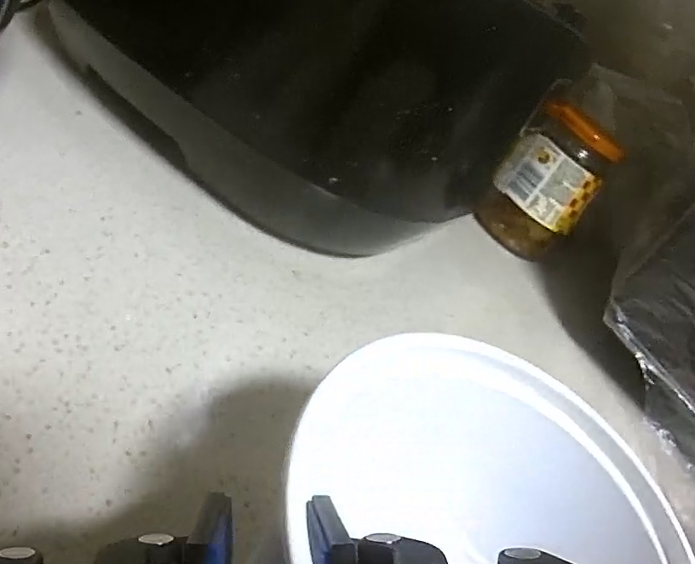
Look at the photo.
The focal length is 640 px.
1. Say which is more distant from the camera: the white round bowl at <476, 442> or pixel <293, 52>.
Pixel <293, 52> is more distant.
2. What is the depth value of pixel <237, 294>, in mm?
I'd say 282 mm.
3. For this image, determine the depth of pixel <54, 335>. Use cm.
Estimated at 21.3 cm.
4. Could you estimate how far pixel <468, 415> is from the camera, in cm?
Maybe 19.0 cm.
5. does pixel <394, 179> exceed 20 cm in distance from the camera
Yes
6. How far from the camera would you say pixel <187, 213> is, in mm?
Roughly 307 mm from the viewpoint.
